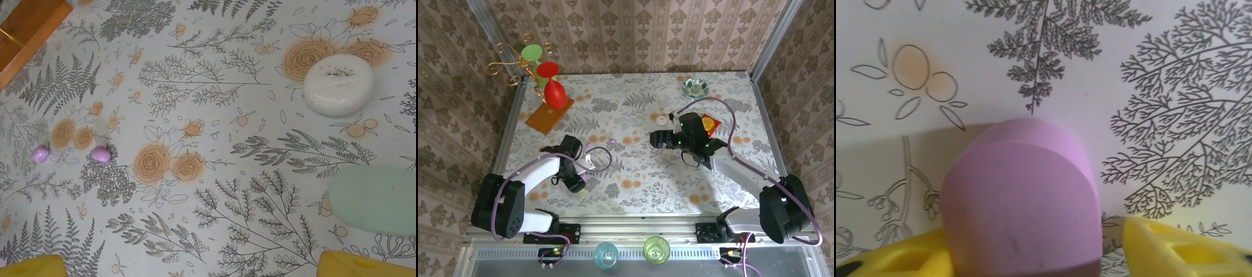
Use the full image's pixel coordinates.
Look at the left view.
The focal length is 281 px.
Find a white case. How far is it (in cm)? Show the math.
Location: (338, 84)
Endpoints: (339, 54), (339, 116)
Size in the image = 116 − 54 = 62 px
True size ≈ 4.8 cm
Distance from the camera = focal length × true size ÷ size in the image = 281 × 4.8 ÷ 62 = 21.8 cm
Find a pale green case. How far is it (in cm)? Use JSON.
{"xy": [377, 201], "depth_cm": 18.2}
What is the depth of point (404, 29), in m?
0.22
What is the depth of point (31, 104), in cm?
40.5
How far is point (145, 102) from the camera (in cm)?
31.0
